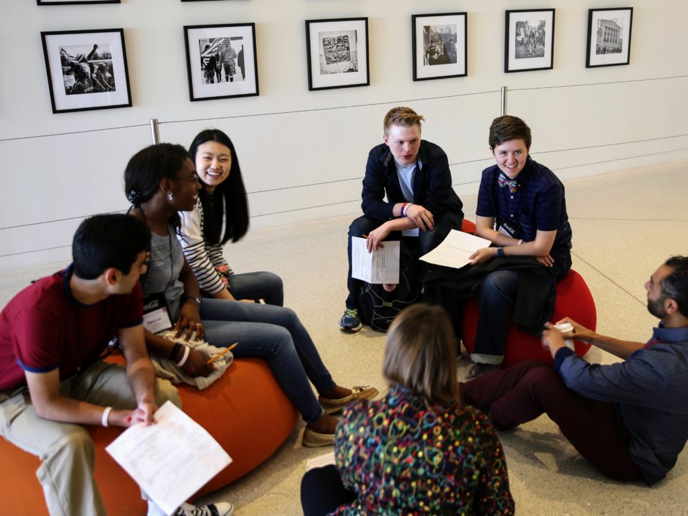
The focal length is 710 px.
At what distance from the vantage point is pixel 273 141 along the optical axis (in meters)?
6.91

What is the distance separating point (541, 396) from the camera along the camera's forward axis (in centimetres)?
300

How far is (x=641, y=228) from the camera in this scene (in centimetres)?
658

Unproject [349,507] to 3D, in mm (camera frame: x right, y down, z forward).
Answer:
(18, 782, 2217)

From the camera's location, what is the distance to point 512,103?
26.0ft

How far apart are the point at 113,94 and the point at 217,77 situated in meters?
0.94

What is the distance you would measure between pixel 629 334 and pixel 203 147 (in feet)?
9.35

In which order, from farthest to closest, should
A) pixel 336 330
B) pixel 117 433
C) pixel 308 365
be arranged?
pixel 336 330 > pixel 308 365 > pixel 117 433

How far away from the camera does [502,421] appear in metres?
3.22

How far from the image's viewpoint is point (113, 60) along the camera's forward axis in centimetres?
608

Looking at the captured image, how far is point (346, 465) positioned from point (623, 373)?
4.38 ft

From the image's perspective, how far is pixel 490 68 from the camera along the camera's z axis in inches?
305

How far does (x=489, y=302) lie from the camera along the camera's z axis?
152 inches

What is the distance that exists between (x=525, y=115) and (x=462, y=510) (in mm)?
6618

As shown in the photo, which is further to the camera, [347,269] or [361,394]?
[347,269]

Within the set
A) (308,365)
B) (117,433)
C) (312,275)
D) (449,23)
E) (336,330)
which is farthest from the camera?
(449,23)

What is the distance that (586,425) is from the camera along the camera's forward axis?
9.69 feet

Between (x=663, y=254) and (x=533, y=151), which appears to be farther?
(x=533, y=151)

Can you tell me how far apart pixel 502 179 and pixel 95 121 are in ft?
12.4

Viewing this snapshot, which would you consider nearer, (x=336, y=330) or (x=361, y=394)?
(x=361, y=394)

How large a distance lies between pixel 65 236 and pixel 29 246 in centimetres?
31

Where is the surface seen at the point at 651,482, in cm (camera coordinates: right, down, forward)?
(133, 97, 303)

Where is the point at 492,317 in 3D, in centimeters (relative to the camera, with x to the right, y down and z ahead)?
(81, 33, 385)
